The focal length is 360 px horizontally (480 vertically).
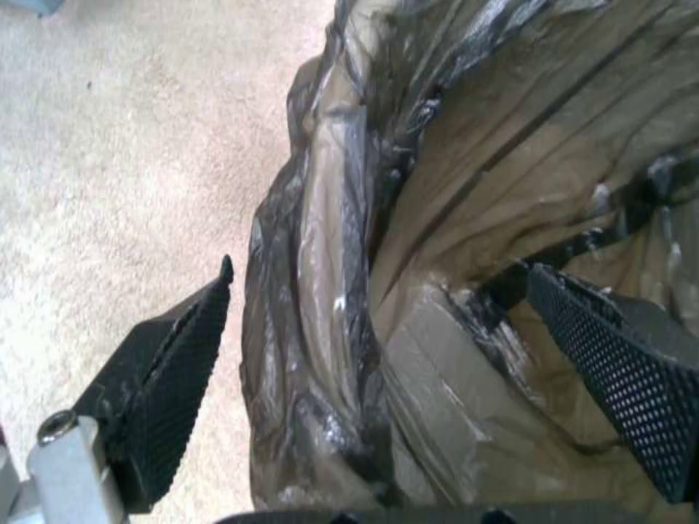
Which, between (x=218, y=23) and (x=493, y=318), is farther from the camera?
(x=218, y=23)

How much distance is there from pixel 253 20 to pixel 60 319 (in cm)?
31.6

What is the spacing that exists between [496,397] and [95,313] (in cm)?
36.9

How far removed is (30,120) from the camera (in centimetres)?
35.2

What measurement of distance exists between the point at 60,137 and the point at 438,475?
1.436 feet

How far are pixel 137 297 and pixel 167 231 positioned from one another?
0.176ft

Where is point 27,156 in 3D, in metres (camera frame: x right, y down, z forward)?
(-0.312, -0.081, 0.342)

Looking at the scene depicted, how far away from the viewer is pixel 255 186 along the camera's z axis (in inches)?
14.43

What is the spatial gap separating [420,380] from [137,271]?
0.271 metres

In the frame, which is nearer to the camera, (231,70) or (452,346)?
(452,346)

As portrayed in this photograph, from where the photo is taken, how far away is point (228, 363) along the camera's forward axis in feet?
1.040

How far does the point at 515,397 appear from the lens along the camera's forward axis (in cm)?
33.9

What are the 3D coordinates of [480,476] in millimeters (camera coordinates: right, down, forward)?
(116, 140, 314)

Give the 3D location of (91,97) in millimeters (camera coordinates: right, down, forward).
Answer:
(-270, -133, 369)

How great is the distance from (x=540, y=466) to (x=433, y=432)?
0.095 m

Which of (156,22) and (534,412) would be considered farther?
(156,22)

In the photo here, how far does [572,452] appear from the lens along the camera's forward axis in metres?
0.299

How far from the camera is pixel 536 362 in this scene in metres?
0.339

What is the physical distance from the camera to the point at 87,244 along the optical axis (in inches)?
12.79

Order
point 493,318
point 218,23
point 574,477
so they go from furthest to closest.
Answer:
1. point 218,23
2. point 493,318
3. point 574,477

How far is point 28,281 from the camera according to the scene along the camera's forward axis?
30.8 centimetres

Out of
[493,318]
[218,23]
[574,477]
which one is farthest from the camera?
[218,23]

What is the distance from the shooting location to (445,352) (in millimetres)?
342
